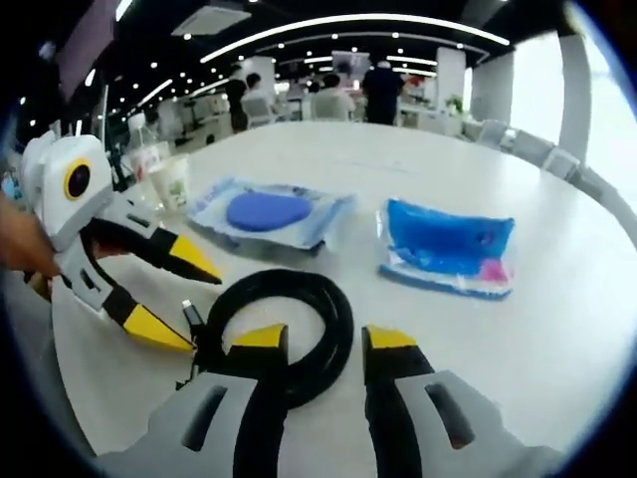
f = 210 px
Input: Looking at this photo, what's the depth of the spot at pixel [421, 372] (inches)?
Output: roughly 2.4 inches
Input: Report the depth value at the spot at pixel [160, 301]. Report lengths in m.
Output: roughly 0.145 meters
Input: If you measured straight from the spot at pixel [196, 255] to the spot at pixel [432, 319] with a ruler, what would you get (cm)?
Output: roughly 18.0 centimeters
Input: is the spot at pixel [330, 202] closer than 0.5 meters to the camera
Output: yep
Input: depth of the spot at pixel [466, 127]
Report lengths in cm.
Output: roughly 216.1 centimeters
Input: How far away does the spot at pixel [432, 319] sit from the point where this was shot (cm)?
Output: roughly 12.9 centimeters
